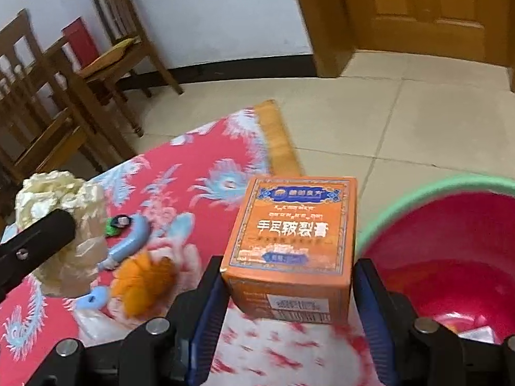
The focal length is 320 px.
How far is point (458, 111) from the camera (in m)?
1.07
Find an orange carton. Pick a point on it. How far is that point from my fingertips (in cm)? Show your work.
Where the fingertips would meet: at (294, 271), depth ≈ 12.9 cm
Orange carton: at (287, 262), depth ≈ 10.4 cm
Ahead = object depth − fingertip depth = 10.4 − 12.9 = -2.5 cm
Right of the fingertips ≈ -0.3 cm
Down from the fingertips ≈ -1.0 cm
Distance = √(ahead² + right² + down²) = √((-2.5)² + (-0.3)² + (-1.0)²) = 2.7 cm
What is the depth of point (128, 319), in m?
0.24
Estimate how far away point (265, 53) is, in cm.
152.8
